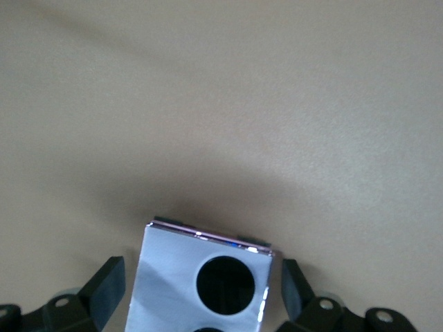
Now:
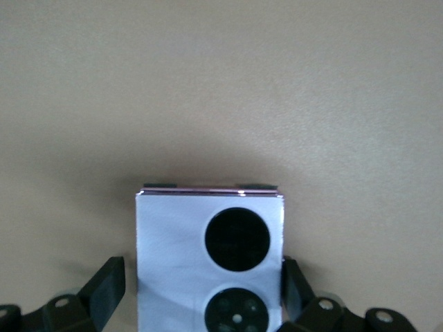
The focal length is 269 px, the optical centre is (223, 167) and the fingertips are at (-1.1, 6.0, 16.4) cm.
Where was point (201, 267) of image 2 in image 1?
[188, 303]
